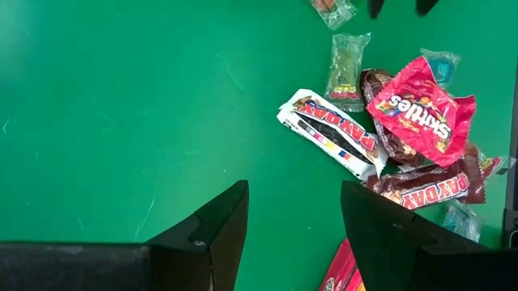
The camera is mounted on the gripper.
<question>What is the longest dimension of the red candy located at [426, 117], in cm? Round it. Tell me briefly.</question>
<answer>Physically, the red candy located at [426, 117] is about 8 cm in length.</answer>
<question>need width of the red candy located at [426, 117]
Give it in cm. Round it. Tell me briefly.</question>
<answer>The red candy located at [426, 117] is roughly 5 cm across.</answer>
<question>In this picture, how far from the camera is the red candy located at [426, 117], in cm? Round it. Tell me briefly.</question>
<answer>Measured from the camera, the red candy located at [426, 117] is 21 cm away.</answer>
